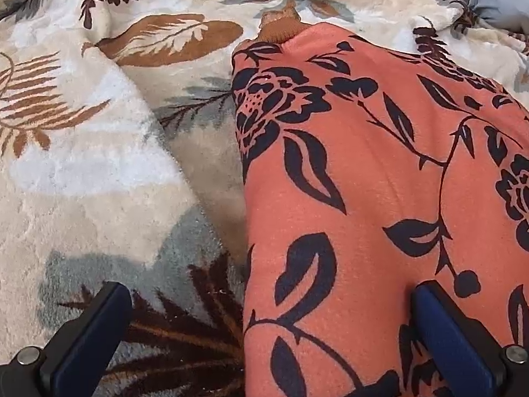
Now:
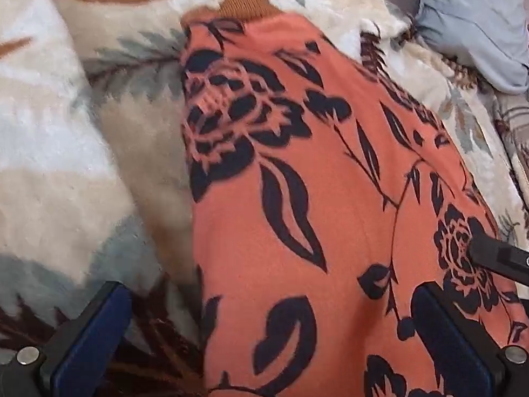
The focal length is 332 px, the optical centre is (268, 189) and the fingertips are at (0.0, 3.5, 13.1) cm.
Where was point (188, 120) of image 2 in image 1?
[237, 126]
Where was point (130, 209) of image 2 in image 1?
[193, 202]
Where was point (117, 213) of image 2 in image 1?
[182, 206]
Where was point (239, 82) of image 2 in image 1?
[270, 85]
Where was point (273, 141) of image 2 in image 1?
[295, 118]
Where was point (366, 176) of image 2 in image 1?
[393, 137]
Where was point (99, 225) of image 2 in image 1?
[167, 217]
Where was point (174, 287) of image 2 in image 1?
[233, 261]
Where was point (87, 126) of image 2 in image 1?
[156, 148]
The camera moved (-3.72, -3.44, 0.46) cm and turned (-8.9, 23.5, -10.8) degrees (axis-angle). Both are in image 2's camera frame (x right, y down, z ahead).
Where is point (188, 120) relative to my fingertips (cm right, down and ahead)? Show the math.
Same point in image 1: (237, 126)
Lens distortion: small
Corrected for the turn = (237, 126) rotated by (8.9, -23.5, 10.8) degrees = (102, 38)
Shift in x = 102 − 188 = -86 px
Pixels from centre = 102 − 268 = -166 px
Depth = (focal length × move right − pixels from centre × move ahead) ÷ shift = (332 × (-3.72) − (-166) × 0.46) ÷ (-86) = (-1235.04 − (-76.36)) ÷ (-86) = -1158.68 ÷ (-86) = 13.5 cm
Right of the camera ≈ -3.4 cm
Down from the camera ≈ -2.9 cm
Offset = (right, down, depth) − fingertips = (-3.4, -2.9, 13.5) − (0.0, 3.5, 13.1) = (-3.4, -6.4, 0.4) cm
Between the fingers? no
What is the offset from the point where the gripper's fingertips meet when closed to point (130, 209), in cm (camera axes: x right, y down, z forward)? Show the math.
Same point in image 1: (193, 202)
Lens distortion: small
Corrected for the turn = (193, 202) rotated by (8.9, -23.5, 10.8) degrees = (28, 115)
Shift in x = 28 − 130 = -102 px
Pixels from centre = 28 − 268 = -240 px
Depth = (focal length × move right − pixels from centre × move ahead) ÷ shift = (332 × (-3.72) − (-240) × 0.46) ÷ (-102) = (-1235.04 − (-110.4)) ÷ (-102) = -1124.64 ÷ (-102) = 11.0 cm
Right of the camera ≈ -4.9 cm
Down from the camera ≈ 0.7 cm
Offset = (right, down, depth) − fingertips = (-4.9, 0.7, 11.0) − (0.0, 3.5, 13.1) = (-4.9, -2.8, -2.1) cm
Between the fingers? no
